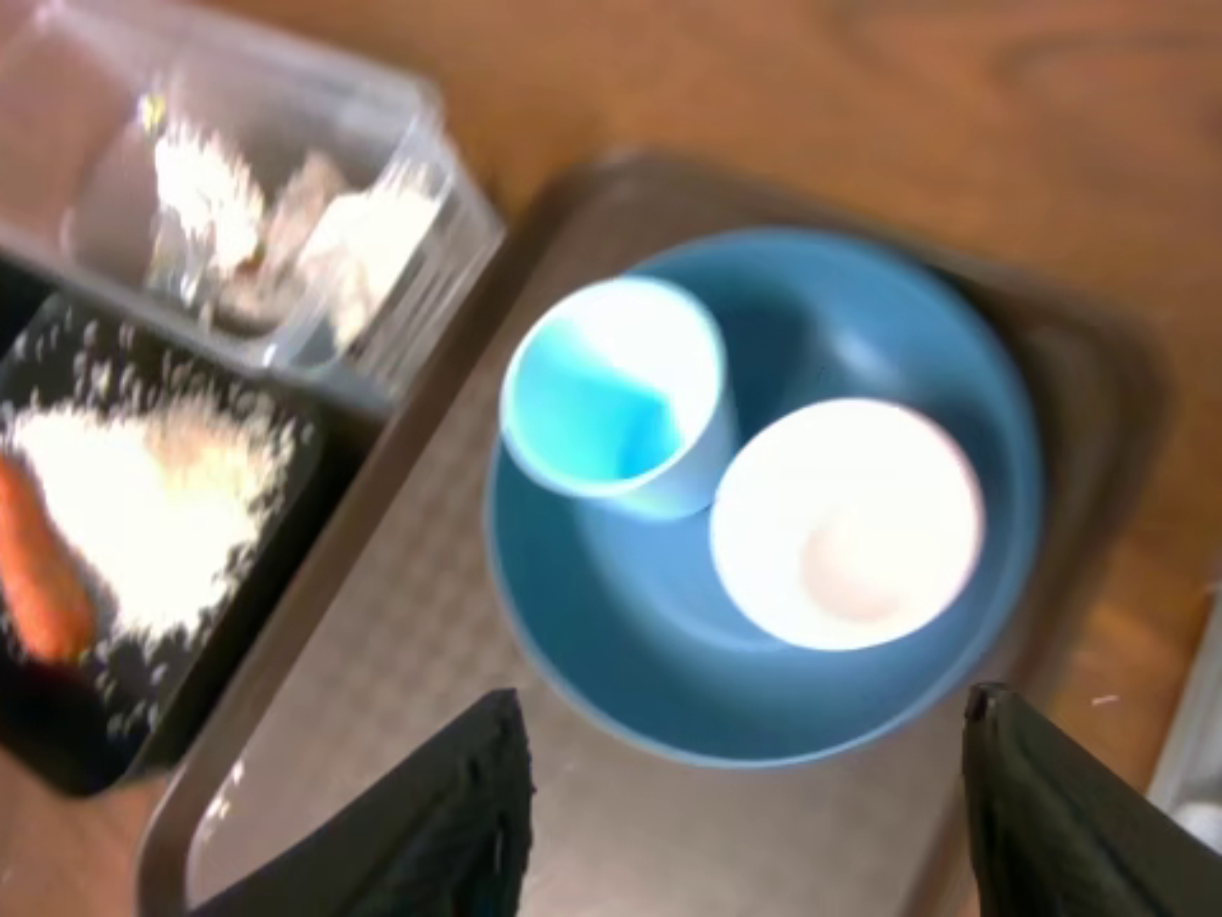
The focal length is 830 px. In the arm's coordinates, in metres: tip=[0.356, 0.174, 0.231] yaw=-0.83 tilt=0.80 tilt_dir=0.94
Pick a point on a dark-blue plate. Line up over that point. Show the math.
Dark-blue plate: at (846, 322)
Spot straight below the gripper: (856, 759)
Offset right in the picture ~ 0.005 m
Offset up in the picture ~ 0.172 m
Picture right, in the arm's axes = (cos(yaw), sin(yaw)) = (cos(-0.83), sin(-0.83)) = (0.675, -0.738)
Picture up, in the arm's axes = (-sin(yaw), cos(yaw)) = (0.738, 0.675)
Move = offset right * picture right + offset up * picture up = 0.005 * (0.675, -0.738) + 0.172 * (0.738, 0.675) = (0.130, 0.112) m
Target = tip + move = (0.356, 0.174) + (0.130, 0.112) = (0.486, 0.286) m
Distance to move = sqrt(0.130**2 + 0.112**2) = 0.172 m
Lined up already (within 0.02 m)? 0.172 >= 0.02, so no
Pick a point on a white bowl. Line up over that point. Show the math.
White bowl: at (846, 505)
Spot straight below the gripper: (856, 759)
Offset right in the picture ~ 0.005 m
Offset up in the picture ~ 0.077 m
Picture right, in the arm's axes = (cos(yaw), sin(yaw)) = (cos(-0.83), sin(-0.83)) = (0.675, -0.738)
Picture up, in the arm's axes = (-sin(yaw), cos(yaw)) = (0.738, 0.675)
Move = offset right * picture right + offset up * picture up = 0.005 * (0.675, -0.738) + 0.077 * (0.738, 0.675) = (0.060, 0.048) m
Target = tip + move = (0.356, 0.174) + (0.060, 0.048) = (0.416, 0.222) m
Distance to move = sqrt(0.060**2 + 0.048**2) = 0.077 m
Lined up already (within 0.02 m)? 0.077 >= 0.02, so no
